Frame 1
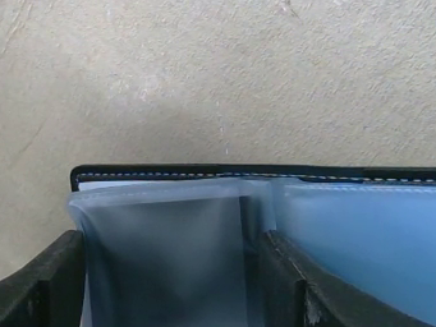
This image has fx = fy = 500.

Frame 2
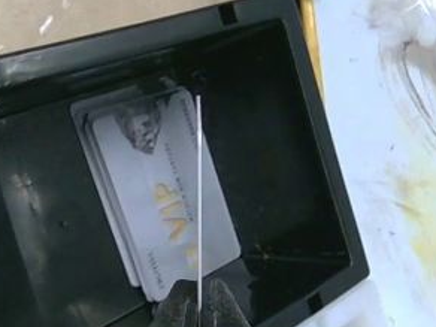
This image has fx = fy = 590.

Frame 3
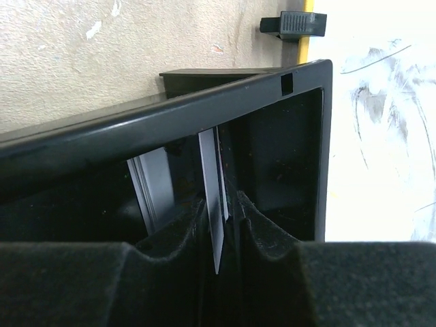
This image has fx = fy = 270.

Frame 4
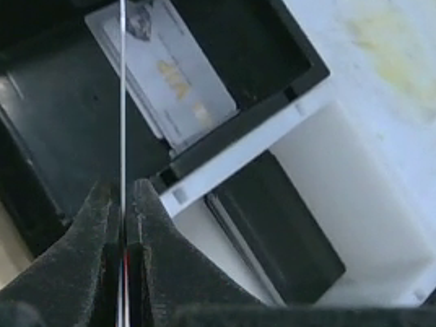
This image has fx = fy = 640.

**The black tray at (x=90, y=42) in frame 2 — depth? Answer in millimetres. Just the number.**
176

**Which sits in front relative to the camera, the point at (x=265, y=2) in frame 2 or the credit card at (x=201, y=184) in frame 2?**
point at (x=265, y=2) in frame 2

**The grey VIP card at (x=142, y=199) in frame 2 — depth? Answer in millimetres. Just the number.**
261

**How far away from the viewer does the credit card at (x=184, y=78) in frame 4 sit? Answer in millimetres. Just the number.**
390

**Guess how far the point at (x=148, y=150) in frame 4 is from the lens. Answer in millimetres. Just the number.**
371

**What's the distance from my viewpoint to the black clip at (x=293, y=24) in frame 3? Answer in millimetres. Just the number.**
161

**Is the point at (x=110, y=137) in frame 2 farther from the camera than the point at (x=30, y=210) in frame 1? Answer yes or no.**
yes

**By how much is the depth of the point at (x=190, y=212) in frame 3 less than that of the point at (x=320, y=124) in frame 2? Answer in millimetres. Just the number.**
124

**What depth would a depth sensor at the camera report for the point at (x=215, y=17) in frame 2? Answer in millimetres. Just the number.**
204

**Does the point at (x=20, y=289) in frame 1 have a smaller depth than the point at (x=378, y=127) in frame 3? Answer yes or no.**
yes

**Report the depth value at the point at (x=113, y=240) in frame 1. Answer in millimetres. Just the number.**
148

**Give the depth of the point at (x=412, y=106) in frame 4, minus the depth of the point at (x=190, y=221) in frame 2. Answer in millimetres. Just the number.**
146

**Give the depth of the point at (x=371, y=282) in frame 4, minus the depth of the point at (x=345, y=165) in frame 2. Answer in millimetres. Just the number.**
72

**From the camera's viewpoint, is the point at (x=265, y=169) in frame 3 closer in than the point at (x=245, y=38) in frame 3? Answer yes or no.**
yes

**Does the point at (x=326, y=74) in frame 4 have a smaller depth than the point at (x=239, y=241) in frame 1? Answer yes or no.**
no

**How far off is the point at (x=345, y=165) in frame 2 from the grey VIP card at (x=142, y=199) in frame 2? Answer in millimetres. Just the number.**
110

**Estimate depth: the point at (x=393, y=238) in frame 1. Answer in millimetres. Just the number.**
131

